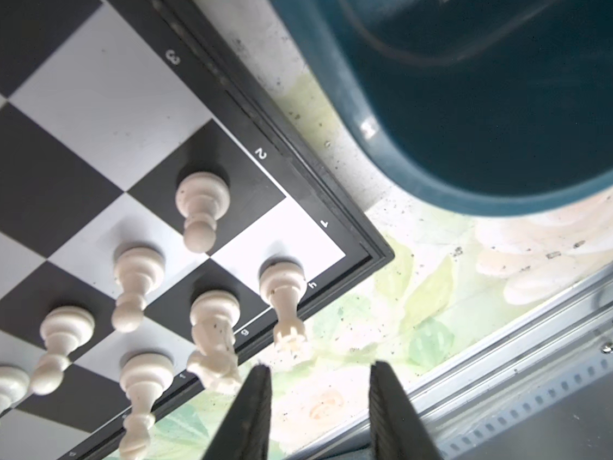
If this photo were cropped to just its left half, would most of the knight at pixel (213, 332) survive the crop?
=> yes
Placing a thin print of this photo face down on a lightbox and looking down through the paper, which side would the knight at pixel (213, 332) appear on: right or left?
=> right
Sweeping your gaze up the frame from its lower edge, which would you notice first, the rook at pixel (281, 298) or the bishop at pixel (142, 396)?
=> the bishop
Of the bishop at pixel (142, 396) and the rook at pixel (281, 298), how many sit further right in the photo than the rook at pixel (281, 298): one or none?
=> none
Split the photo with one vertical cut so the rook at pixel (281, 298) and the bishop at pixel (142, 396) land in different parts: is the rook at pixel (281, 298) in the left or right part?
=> right
